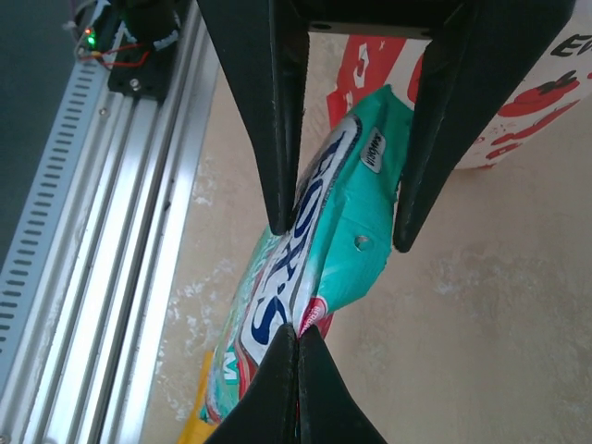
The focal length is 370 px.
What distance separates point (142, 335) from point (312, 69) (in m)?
0.384

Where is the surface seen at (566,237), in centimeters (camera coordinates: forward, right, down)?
(45.1, 34.1, 2.2)

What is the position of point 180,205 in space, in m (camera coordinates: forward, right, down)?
(0.418, -0.130, -0.016)

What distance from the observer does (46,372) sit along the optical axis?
35.5cm

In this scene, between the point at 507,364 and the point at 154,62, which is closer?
the point at 507,364

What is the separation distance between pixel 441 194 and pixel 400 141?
1.168 ft

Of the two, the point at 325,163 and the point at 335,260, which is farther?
the point at 325,163

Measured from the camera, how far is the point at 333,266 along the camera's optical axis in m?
0.096

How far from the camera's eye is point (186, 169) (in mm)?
431

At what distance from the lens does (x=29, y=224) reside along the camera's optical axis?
1.293ft

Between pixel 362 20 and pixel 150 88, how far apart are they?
41.0cm

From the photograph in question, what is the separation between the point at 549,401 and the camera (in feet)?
1.287

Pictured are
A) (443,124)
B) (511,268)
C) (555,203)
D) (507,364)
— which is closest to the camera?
(443,124)

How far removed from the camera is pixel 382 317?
0.402 metres

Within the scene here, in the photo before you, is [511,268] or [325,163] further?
[511,268]

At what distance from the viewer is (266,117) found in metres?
0.102

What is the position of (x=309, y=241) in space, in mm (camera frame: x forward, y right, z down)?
(101, 4, 6)

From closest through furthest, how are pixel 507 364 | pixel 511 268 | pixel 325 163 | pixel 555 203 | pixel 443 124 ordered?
pixel 443 124
pixel 325 163
pixel 507 364
pixel 511 268
pixel 555 203

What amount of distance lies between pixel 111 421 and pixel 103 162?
27.6 cm

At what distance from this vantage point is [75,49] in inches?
17.77

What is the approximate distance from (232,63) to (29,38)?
521 mm

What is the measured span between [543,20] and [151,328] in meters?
0.395

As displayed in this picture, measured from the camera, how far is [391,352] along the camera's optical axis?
39.2 centimetres
